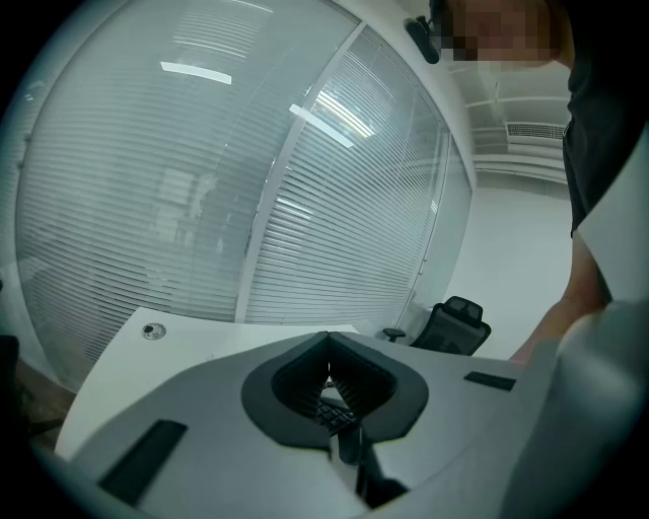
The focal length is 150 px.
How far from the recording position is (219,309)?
41.3 cm

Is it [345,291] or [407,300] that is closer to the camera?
[345,291]

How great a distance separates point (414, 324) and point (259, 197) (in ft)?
4.926

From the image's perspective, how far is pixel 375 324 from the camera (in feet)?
2.836

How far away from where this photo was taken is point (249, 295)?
45.0 cm

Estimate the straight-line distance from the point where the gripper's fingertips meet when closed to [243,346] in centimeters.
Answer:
37.4

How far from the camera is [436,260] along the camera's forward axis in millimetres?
1075

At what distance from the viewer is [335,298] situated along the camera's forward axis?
2.080 ft

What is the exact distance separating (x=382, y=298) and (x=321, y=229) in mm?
554

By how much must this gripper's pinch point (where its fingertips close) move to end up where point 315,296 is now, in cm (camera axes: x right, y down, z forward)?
(-4.3, 9.2, 47.1)

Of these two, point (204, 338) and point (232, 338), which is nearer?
point (204, 338)

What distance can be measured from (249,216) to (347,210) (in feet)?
1.105

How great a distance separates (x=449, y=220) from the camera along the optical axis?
106.6 centimetres

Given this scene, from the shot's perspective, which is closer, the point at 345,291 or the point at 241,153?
the point at 241,153

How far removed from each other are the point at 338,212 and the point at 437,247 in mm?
971

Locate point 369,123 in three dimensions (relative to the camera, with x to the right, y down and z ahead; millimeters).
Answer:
(182, -554, 488)

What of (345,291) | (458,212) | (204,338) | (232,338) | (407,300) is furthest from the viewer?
(458,212)

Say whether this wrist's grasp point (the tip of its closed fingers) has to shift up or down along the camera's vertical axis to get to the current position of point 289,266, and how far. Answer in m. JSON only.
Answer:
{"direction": "up", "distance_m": 0.030}

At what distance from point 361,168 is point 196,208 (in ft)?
1.847

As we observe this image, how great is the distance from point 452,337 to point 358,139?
4.525ft

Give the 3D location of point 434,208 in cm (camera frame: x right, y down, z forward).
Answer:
(74.8, -34.7, 88.6)

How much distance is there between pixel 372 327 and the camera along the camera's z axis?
857 millimetres

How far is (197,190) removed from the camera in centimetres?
30.5

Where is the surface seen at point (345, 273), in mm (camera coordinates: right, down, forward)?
(84, 59, 624)

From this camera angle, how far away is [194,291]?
0.363m

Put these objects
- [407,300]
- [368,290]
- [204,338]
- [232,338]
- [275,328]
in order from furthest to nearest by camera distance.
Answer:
[407,300] > [368,290] > [275,328] > [232,338] > [204,338]

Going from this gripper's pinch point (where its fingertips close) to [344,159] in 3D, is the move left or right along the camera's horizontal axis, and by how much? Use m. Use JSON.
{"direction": "right", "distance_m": 0.061}
